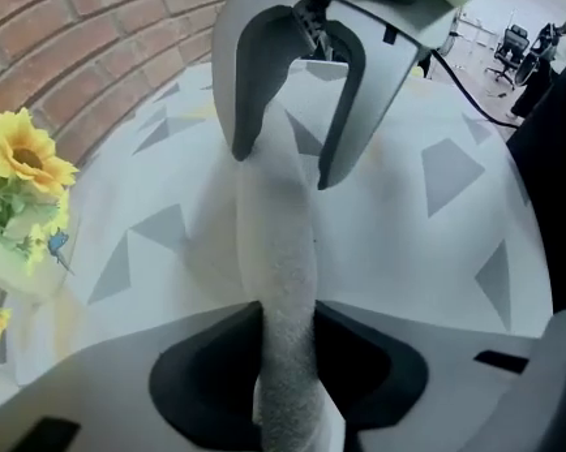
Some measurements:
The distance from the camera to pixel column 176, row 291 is 0.135 m.
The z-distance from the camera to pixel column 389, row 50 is 0.062 m.
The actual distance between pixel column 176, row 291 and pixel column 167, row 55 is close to 0.453 m.
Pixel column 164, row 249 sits 0.151 m from the camera.
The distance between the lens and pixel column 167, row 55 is 0.283 m.
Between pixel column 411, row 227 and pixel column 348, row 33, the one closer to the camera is pixel column 348, row 33.
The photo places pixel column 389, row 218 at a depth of 0.146 m.
